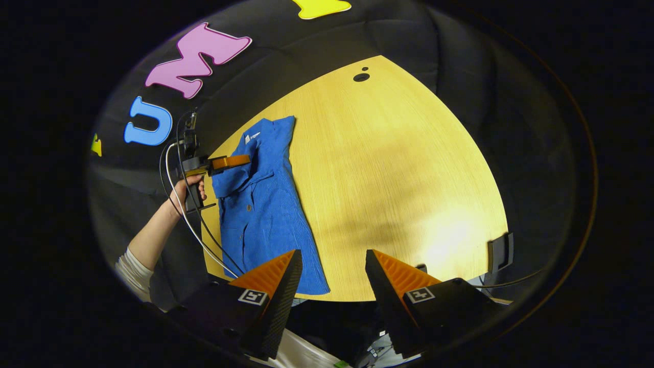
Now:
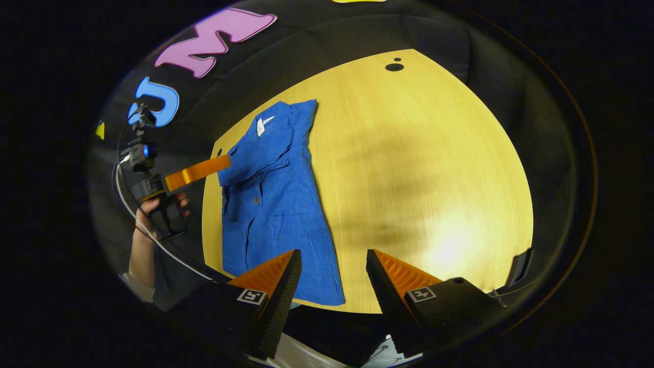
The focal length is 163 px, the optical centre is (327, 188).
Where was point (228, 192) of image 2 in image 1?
[223, 203]
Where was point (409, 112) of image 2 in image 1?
[370, 120]
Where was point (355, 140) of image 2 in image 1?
[326, 150]
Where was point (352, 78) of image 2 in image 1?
[324, 93]
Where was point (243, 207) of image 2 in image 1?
[238, 215]
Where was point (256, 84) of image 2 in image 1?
[241, 103]
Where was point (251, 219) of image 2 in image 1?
[245, 224]
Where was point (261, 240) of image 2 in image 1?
[255, 242]
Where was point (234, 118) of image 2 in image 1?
[223, 135]
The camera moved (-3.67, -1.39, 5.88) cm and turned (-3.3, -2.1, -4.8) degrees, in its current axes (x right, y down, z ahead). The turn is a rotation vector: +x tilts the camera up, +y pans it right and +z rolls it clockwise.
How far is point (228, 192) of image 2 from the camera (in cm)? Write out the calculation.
Same point in image 1: (223, 203)
Lens distortion: too large to triangulate
Estimated depth ≈ 48.5 cm
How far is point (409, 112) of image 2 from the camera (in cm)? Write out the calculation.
Same point in image 1: (370, 120)
Lens distortion: too large to triangulate
Estimated depth ≈ 26.8 cm
